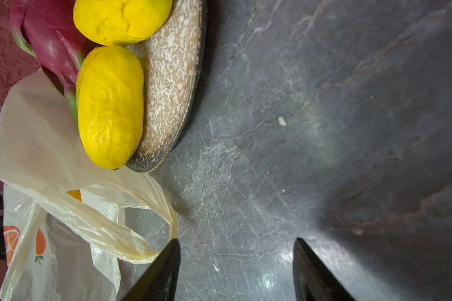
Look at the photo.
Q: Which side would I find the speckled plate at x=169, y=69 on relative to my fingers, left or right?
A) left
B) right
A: A
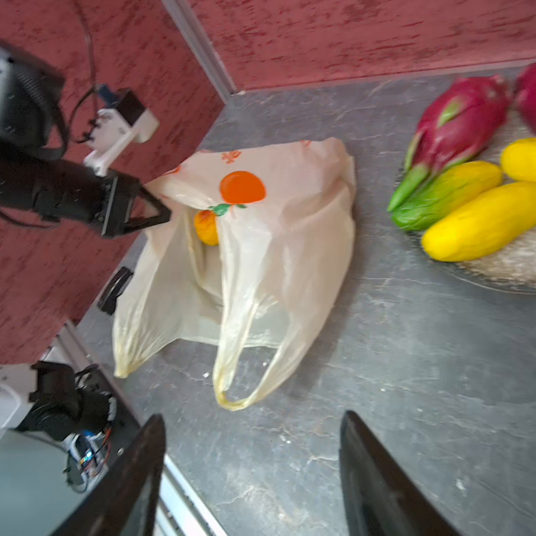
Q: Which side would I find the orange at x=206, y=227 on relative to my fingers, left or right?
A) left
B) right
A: A
